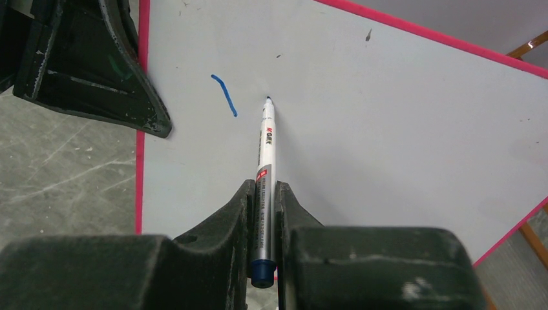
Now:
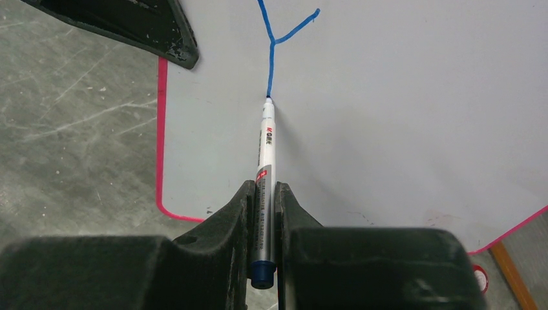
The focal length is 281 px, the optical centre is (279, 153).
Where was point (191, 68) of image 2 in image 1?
[166, 137]
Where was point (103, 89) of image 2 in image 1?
[90, 149]
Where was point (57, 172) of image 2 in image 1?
[41, 231]
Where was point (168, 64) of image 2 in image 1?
[145, 135]
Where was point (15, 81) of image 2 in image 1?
[6, 146]
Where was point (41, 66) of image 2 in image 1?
[32, 131]
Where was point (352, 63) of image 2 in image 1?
[307, 128]
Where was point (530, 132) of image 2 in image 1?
[470, 176]
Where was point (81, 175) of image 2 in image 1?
[65, 232]
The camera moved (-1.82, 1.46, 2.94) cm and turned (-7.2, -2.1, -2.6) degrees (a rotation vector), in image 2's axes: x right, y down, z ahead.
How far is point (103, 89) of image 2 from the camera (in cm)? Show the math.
In image 1: (90, 149)
Lens distortion: small
Without the rotation = (90, 149) rotated by (7.2, 2.1, 2.6) degrees = (104, 106)
Disparity in y = 106 - 89 = 17 px
Pixels from centre = 106 - 153 = -47 px
Depth = (focal length × move down - pixels from centre × move ahead) / disparity = (281 × 1.46 - (-47) × 2.94) / 17 = (410.26 - (-138.18)) / 17 = 548.44 / 17 = 32.3 cm
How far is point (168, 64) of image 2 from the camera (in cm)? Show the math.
In image 1: (145, 135)
Lens distortion: small
Without the rotation = (145, 135) rotated by (7.2, 2.1, 2.6) degrees = (157, 94)
Disparity in y = 94 - 64 = 30 px
Pixels from centre = 94 - 153 = -59 px
Depth = (focal length × move down - pixels from centre × move ahead) / disparity = (281 × 1.46 - (-59) × 2.94) / 30 = (410.26 - (-173.46)) / 30 = 583.72 / 30 = 19.5 cm
